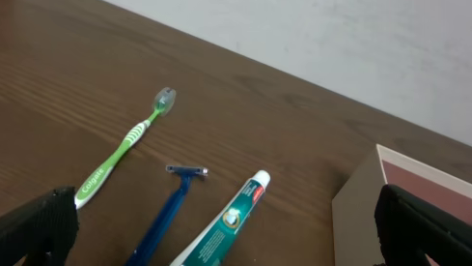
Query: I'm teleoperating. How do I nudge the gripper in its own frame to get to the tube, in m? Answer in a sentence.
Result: The end effector reaches the tube with its fingertips after moving 0.004m to the left, 0.152m down and 0.101m forward.
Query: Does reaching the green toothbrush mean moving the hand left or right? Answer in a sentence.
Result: To grasp the green toothbrush, the jaws have to slide left.
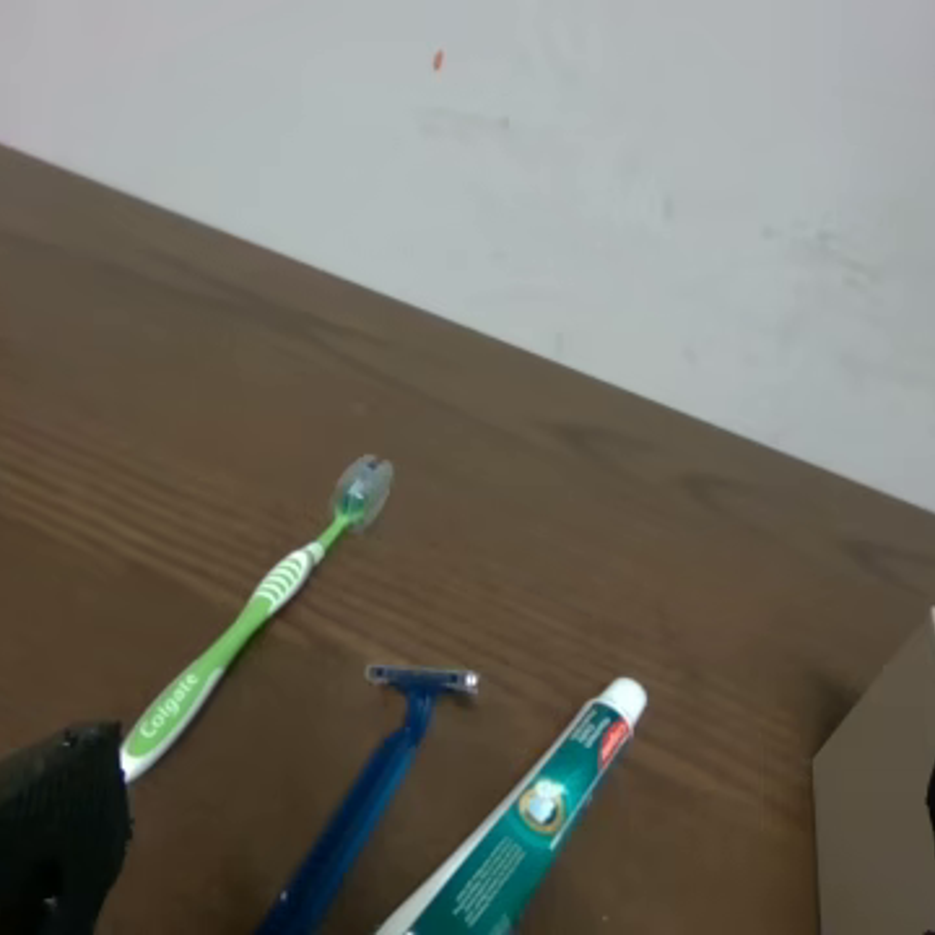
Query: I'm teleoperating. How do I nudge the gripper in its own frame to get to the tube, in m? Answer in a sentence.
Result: The end effector reaches the tube with its fingertips after moving 0.012m to the left, 0.150m down and 0.096m forward.
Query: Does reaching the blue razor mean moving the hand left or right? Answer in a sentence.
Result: To grasp the blue razor, the jaws have to slide left.
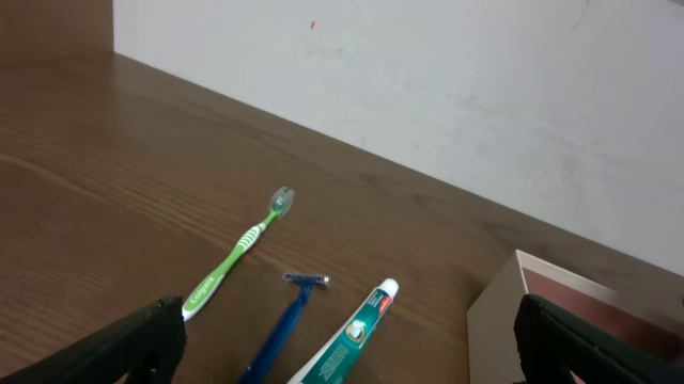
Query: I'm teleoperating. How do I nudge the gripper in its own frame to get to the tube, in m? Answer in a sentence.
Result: The end effector reaches the tube with its fingertips after moving 0.011m to the left, 0.151m down and 0.098m forward.
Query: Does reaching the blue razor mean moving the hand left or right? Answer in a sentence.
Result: To grasp the blue razor, the jaws have to slide left.
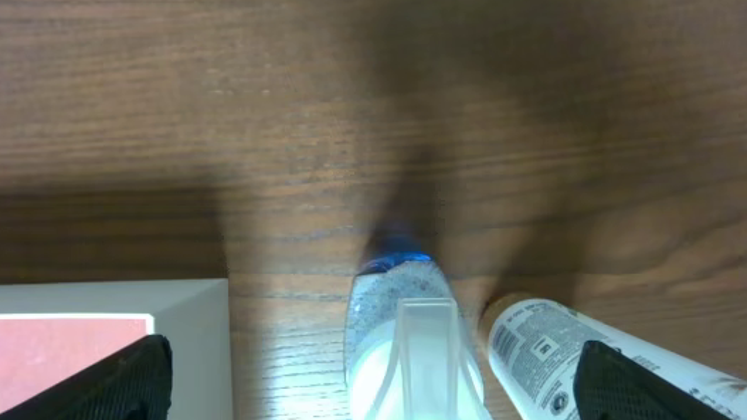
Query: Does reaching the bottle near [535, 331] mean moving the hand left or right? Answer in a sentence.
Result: To grasp the bottle near [535, 331], the jaws have to slide right.
